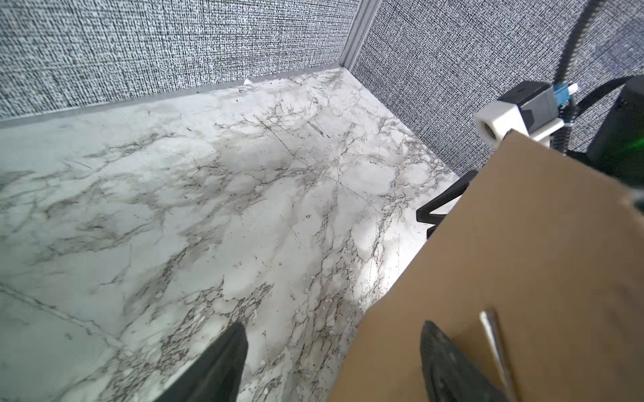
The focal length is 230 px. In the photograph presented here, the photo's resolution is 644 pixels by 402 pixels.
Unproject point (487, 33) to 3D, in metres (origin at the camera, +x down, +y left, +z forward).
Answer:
(-0.362, -0.355, 0.508)

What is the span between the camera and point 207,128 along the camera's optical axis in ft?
1.131

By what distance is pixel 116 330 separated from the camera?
196mm

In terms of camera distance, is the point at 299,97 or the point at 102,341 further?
the point at 299,97

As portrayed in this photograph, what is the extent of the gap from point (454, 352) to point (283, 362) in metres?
0.214

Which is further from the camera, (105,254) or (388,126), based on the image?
(388,126)

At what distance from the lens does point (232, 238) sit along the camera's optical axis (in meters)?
0.277

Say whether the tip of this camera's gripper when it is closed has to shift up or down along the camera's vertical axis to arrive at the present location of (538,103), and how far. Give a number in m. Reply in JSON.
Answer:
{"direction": "up", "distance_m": 0.126}

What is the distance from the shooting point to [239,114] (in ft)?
1.270

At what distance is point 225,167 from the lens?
1.059 ft

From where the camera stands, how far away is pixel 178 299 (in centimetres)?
22.5

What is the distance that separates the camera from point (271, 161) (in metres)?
0.364

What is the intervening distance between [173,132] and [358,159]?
31.4 centimetres

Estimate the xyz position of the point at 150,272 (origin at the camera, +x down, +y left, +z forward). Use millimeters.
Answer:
(64, 180, 226)

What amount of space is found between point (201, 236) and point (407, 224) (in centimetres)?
33.9

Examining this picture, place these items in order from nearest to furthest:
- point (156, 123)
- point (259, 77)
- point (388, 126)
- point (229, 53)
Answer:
point (156, 123) → point (229, 53) → point (259, 77) → point (388, 126)

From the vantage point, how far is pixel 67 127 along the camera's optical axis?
26.1 cm

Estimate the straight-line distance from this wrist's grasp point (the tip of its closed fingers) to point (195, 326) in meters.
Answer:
0.191

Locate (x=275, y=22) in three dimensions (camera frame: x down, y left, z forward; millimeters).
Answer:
(-339, 108, 447)

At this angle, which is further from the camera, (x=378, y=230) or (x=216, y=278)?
(x=378, y=230)

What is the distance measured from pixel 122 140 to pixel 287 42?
1.250ft

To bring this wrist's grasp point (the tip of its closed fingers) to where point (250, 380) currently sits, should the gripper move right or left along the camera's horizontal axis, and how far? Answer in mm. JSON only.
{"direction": "left", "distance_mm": 77}

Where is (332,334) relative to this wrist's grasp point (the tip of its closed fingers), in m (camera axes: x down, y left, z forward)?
(0.095, -0.003, 0.175)

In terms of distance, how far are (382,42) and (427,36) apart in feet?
0.397

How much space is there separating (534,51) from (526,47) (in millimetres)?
17

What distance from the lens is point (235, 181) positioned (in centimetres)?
31.8

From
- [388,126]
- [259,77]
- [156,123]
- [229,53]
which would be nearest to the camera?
[156,123]
